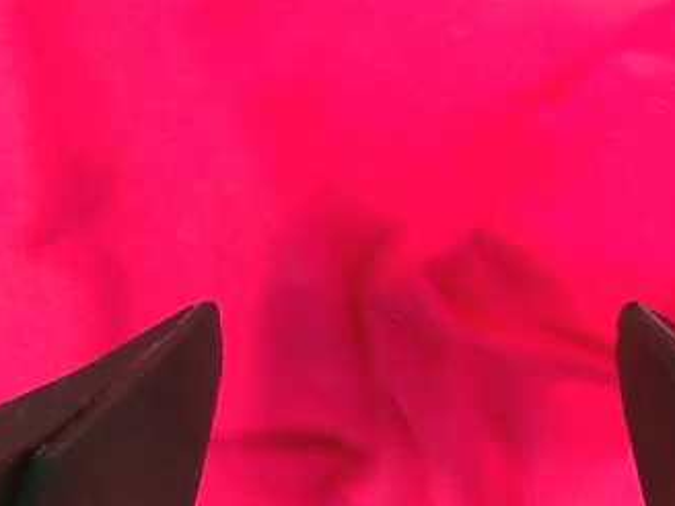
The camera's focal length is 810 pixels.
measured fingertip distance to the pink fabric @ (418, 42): 5.9 centimetres
